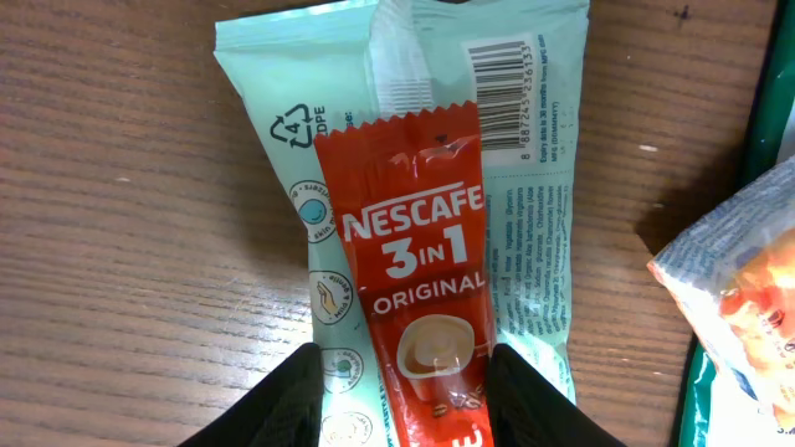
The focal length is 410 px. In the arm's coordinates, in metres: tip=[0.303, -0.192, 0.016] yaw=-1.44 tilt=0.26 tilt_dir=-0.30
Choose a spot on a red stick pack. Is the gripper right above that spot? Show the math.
Red stick pack: pixel (401, 163)
Going straight down, the gripper lands at: (396, 367)
Error right in the picture ≈ 0.000 m
Error up in the picture ≈ 0.048 m
Picture right, in the arm's axes = (cos(yaw), sin(yaw)) = (cos(-1.44), sin(-1.44)) = (0.130, -0.991)
Picture up, in the arm's axes = (-sin(yaw), cos(yaw)) = (0.991, 0.130)
Move = error right · picture right + error up · picture up = 0.000 · (0.130, -0.991) + 0.048 · (0.991, 0.130) = (0.048, 0.006) m
Target = tip + move = (0.303, -0.192) + (0.048, 0.006) = (0.351, -0.186) m
Length of the move = √(0.048² + 0.006²) = 0.048 m
Lined up (within 0.02 m)? 0.048 ≥ 0.02, so no
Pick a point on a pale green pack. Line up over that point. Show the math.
Pale green pack: pixel (332, 66)
Going straight down, the gripper lands at: (396, 367)
Error right in the picture ≈ -0.013 m
Error up in the picture ≈ 0.067 m
Picture right, in the arm's axes = (cos(yaw), sin(yaw)) = (cos(-1.44), sin(-1.44)) = (0.130, -0.991)
Picture up, in the arm's axes = (-sin(yaw), cos(yaw)) = (0.991, 0.130)
Move = error right · picture right + error up · picture up = -0.013 · (0.130, -0.991) + 0.067 · (0.991, 0.130) = (0.065, 0.022) m
Target = tip + move = (0.303, -0.192) + (0.065, 0.022) = (0.368, -0.170) m
Length of the move = √(0.065² + 0.022²) = 0.069 m
Lined up before the move (within 0.02 m)? 0.069 ≥ 0.02, so no
